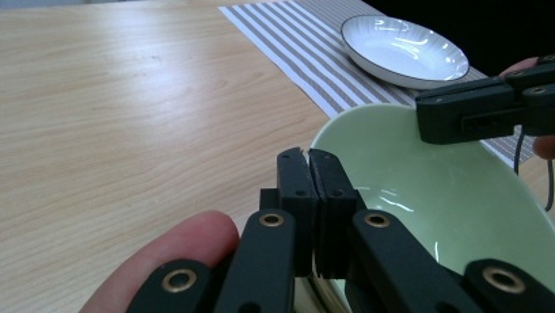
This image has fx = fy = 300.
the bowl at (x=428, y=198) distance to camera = 18.4 cm.
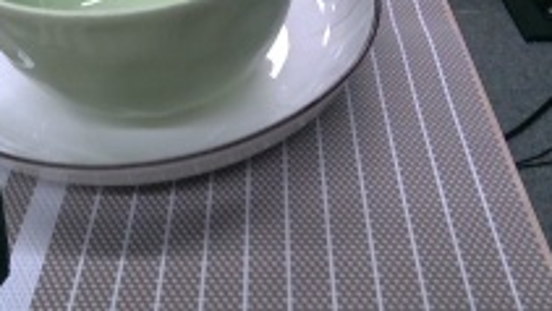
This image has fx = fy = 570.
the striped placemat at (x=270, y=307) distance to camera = 16.8 cm.
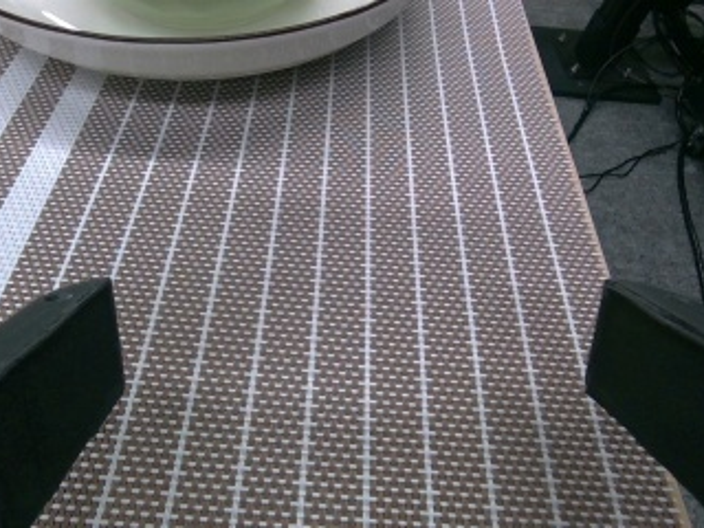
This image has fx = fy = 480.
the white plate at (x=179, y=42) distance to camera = 11.9 cm.
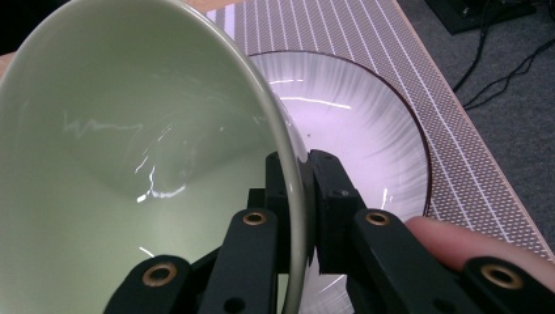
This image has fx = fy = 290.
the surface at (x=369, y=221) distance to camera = 7.1 cm.
